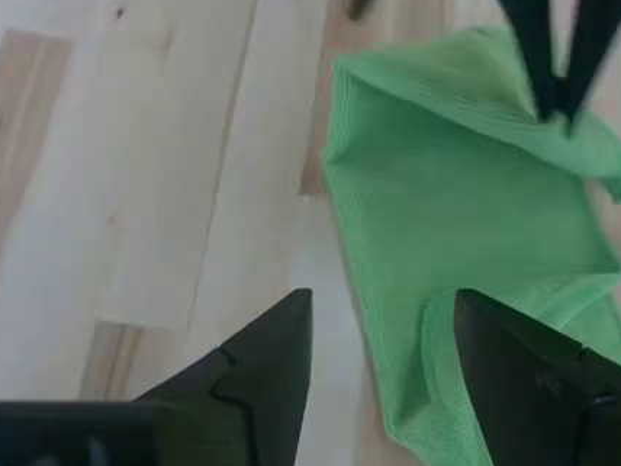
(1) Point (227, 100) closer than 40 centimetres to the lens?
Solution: Yep.
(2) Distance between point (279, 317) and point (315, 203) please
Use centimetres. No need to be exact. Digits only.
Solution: 17
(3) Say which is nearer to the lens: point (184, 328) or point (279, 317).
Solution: point (279, 317)
